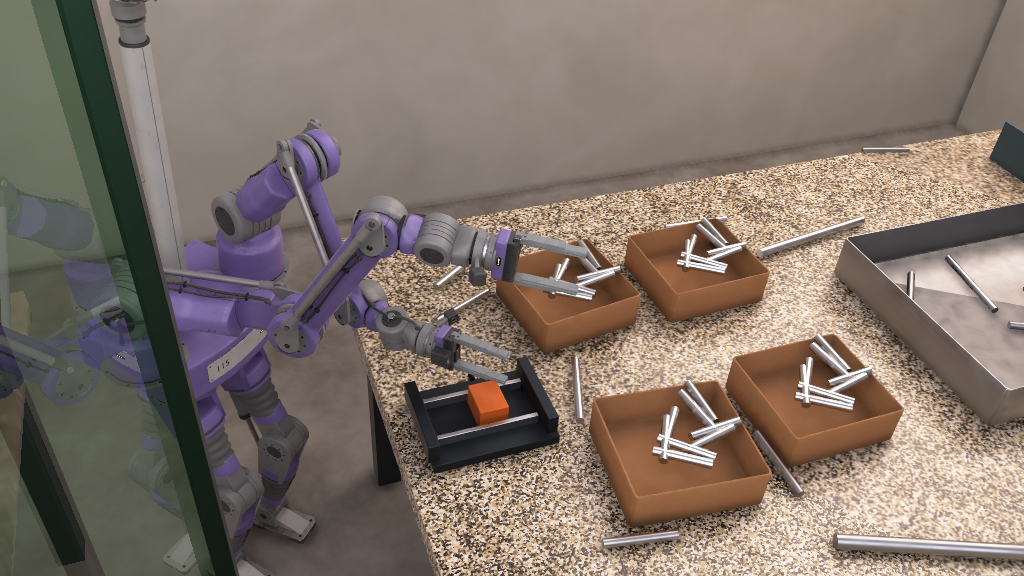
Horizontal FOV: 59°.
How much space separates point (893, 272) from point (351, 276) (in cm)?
144.5

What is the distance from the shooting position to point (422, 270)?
220.1 cm

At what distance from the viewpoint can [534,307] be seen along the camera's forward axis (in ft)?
6.913

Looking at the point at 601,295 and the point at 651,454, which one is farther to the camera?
the point at 601,295

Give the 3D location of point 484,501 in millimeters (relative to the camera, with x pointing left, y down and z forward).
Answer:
(51, 399, 1676)

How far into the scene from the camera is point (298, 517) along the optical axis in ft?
8.510

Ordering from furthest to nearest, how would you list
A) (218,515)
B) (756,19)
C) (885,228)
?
1. (756,19)
2. (885,228)
3. (218,515)

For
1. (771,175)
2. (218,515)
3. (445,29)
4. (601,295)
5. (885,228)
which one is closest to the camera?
(218,515)

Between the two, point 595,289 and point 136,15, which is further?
point 595,289

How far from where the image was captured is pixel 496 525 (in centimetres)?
163.6

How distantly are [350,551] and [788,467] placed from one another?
4.386 ft

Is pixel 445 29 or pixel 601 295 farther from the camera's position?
pixel 445 29

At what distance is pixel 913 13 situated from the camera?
4.200 metres

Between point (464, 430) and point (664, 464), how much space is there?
1.305 feet

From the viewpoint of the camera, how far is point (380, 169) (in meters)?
3.715

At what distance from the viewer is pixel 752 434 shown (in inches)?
72.43

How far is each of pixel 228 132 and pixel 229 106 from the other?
10.8 cm

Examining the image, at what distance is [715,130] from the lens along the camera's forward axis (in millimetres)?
4221

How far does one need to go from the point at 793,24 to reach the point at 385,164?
6.288 ft

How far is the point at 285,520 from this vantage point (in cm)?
257.3

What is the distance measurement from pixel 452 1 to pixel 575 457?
7.093 ft

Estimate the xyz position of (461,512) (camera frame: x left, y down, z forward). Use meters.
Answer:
(0.093, 0.414, 1.654)

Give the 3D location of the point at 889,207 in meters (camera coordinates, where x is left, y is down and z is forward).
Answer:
(-1.063, -0.227, 2.529)
